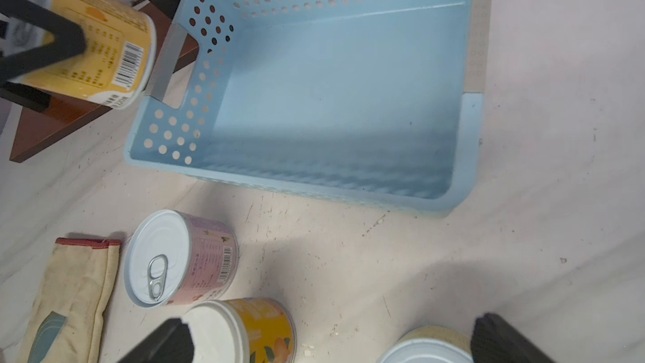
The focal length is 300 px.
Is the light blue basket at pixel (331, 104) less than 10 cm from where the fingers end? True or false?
False
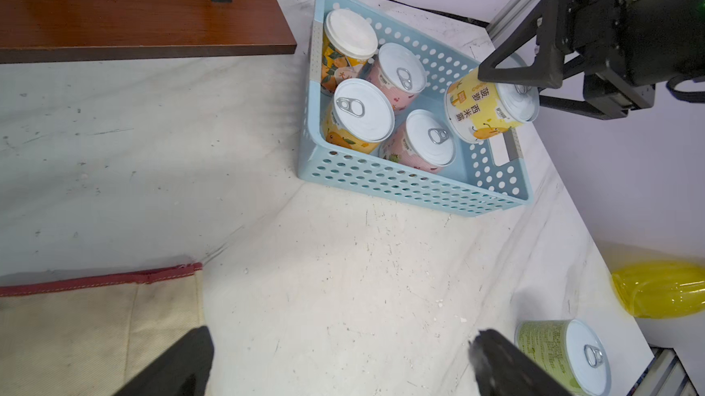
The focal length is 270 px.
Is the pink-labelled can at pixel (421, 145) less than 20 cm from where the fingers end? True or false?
False
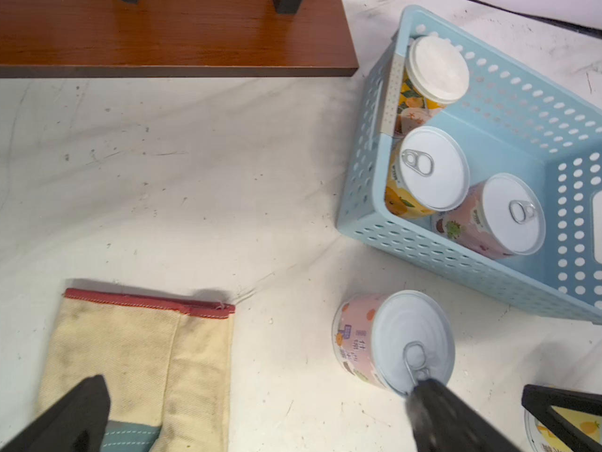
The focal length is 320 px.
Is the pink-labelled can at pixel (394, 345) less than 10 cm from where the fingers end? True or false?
False
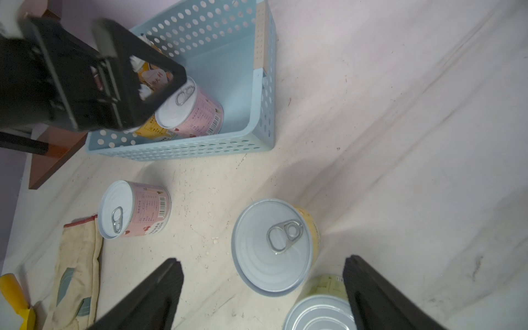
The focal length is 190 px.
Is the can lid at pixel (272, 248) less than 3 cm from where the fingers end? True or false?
False
